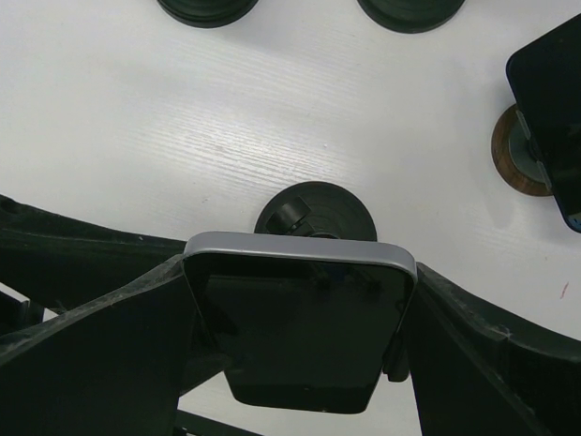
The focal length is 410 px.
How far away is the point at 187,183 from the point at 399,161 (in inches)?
7.84

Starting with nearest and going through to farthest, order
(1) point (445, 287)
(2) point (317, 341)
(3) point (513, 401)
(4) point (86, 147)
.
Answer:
(3) point (513, 401) → (1) point (445, 287) → (2) point (317, 341) → (4) point (86, 147)

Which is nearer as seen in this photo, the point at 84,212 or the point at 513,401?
the point at 513,401

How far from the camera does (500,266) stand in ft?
1.217

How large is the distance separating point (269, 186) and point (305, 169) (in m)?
0.037

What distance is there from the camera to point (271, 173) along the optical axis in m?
0.379

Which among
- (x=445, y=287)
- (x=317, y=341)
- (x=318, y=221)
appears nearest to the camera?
(x=445, y=287)

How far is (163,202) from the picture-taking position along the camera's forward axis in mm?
383

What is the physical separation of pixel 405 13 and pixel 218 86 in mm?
183

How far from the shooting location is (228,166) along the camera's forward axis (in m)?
0.381

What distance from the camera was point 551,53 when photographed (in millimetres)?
283

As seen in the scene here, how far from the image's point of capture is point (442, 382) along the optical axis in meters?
0.100

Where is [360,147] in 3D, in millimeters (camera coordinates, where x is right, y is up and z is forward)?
(66, 66, 376)

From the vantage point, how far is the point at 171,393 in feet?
0.386

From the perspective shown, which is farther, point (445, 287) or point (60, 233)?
point (60, 233)

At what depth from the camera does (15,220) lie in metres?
0.154

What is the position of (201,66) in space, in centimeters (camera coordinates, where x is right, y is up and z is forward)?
(-8.3, 14.3, 38.2)

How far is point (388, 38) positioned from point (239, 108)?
15.5cm

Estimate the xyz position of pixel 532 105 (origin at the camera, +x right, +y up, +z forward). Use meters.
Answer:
(0.188, 0.087, 0.304)

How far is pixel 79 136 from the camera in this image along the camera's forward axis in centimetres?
38.6

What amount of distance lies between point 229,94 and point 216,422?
30.9 cm

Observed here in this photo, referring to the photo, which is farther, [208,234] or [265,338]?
[265,338]

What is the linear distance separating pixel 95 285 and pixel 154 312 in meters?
0.086
